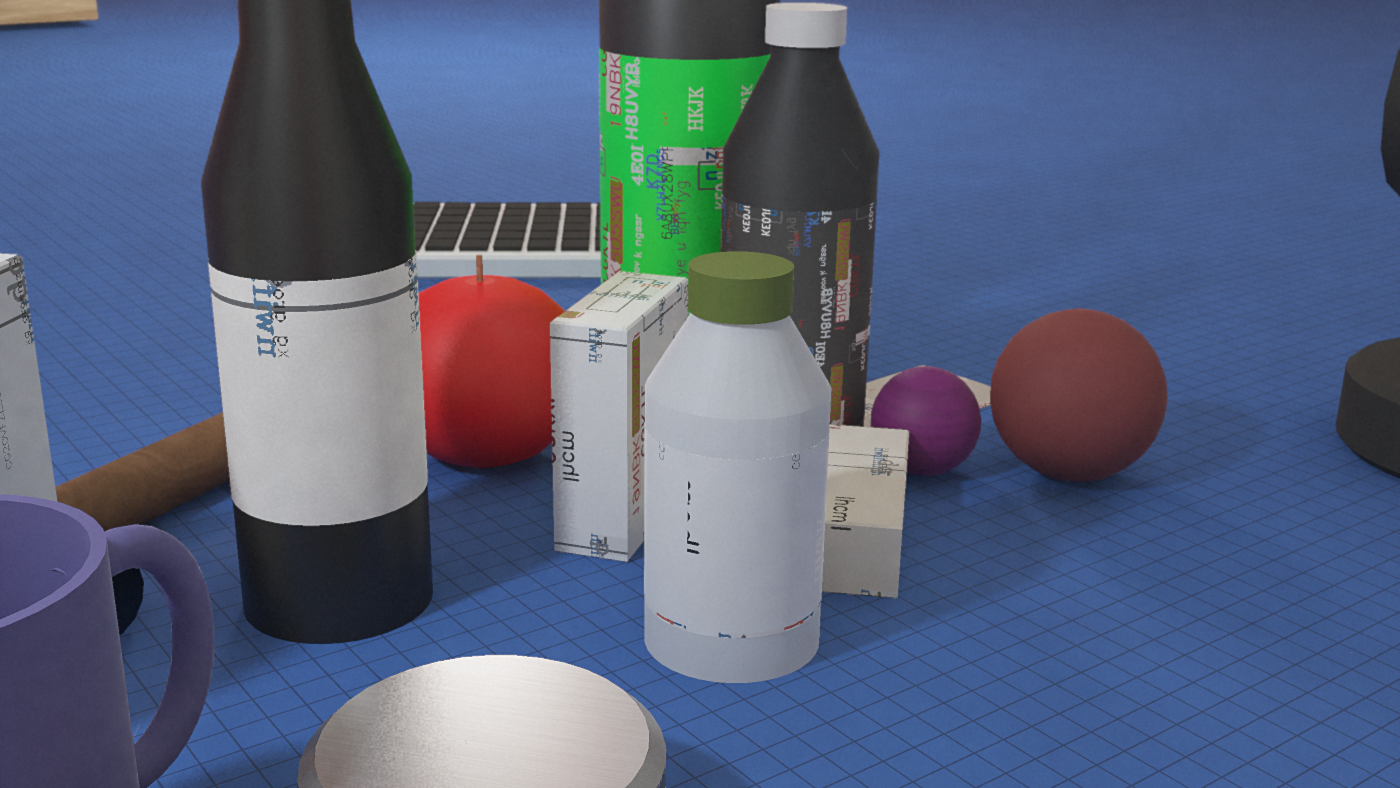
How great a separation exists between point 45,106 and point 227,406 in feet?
3.42

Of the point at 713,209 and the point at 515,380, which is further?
the point at 713,209

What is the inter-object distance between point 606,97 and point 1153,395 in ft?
0.83

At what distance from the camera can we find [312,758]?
34.3cm

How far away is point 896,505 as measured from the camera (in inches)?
19.66

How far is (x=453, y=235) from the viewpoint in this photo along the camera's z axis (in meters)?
0.87

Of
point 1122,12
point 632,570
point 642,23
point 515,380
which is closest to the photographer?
point 632,570

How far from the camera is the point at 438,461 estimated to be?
596 mm

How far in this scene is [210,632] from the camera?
0.36 metres

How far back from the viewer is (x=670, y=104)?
610 millimetres

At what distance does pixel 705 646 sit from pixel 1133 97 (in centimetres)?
120.3

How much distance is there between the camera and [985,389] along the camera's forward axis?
2.239ft

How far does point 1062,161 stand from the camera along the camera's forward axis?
1187mm

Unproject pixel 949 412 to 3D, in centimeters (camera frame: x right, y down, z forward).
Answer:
(9.4, 0.7, 56.6)

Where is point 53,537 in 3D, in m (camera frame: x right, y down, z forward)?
(-0.139, 0.031, 0.324)

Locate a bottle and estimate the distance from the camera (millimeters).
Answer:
(735, 479), 419 millimeters

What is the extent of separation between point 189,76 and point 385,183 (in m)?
1.22

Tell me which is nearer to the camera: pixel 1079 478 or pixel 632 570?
pixel 632 570
